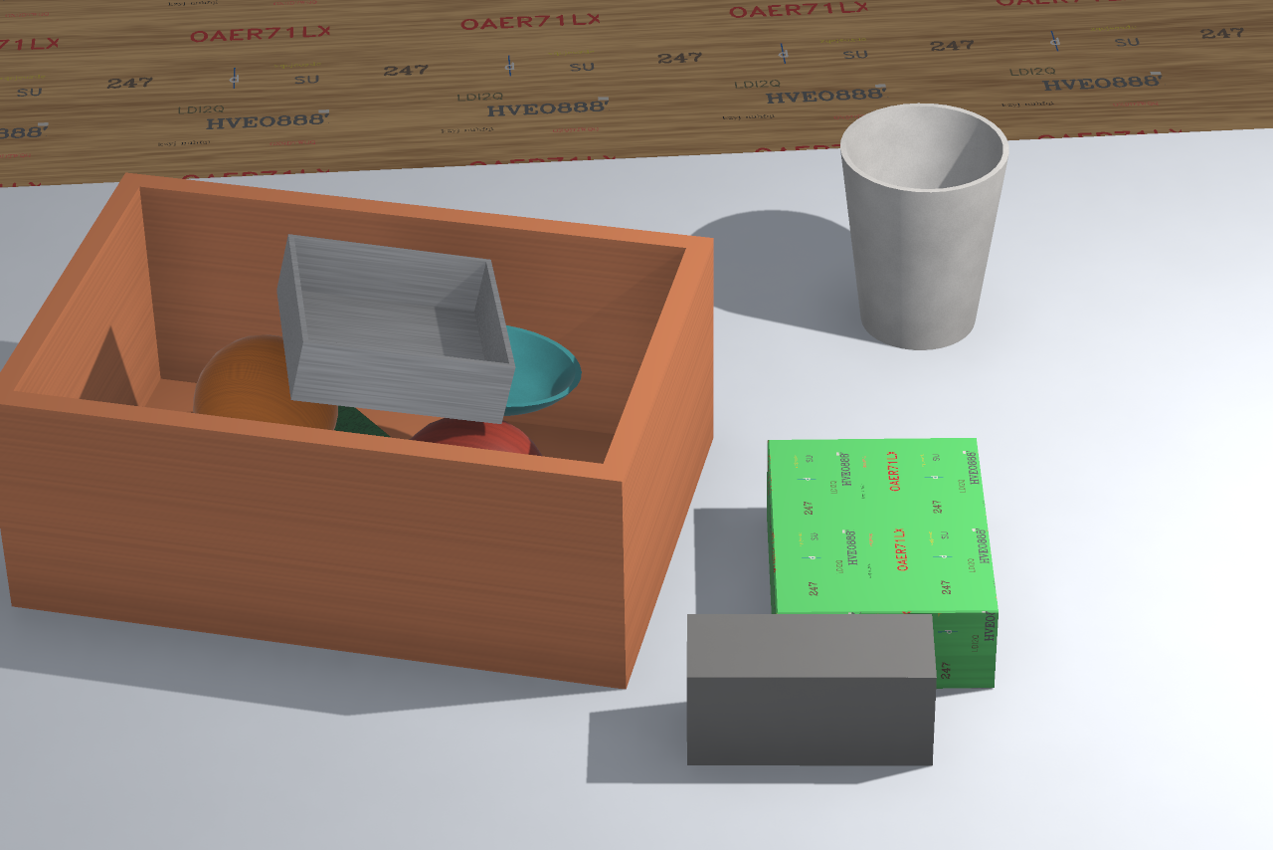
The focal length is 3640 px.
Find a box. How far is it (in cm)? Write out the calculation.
Location: (887, 540)
Opposite edges: (769, 565), (992, 562)
Span in pixels = √((992 − 769)² + (565 − 562)²) = 223 px
Real span ≈ 10.3 cm
Distance = focal length × real span / span in pixels = 3640 × 10.3 / 223 = 168.1 cm
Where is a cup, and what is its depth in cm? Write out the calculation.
Location: (922, 219)
Opposite edges: (924, 104), (924, 349)
Span in pixels = 349 − 104 = 245 px
Real span ≈ 12.8 cm
Distance = focal length × real span / span in pixels = 3640 × 12.8 / 245 = 190.2 cm
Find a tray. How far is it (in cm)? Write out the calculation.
Location: (394, 329)
Opposite edges: (280, 316), (509, 343)
Span in pixels = √((509 − 280)² + (343 − 316)²) = 231 px
Real span ≈ 10.8 cm
Distance = focal length × real span / span in pixels = 3640 × 10.8 / 231 = 170.2 cm
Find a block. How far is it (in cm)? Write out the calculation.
Location: (811, 690)
Opposite edges: (686, 690), (935, 690)
Span in pixels = 935 − 686 = 249 px
Real span ≈ 11.0 cm
Distance = focal length × real span / span in pixels = 3640 × 11.0 / 249 = 160.8 cm
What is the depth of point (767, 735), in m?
1.62
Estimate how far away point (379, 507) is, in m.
1.65
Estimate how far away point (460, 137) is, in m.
3.74
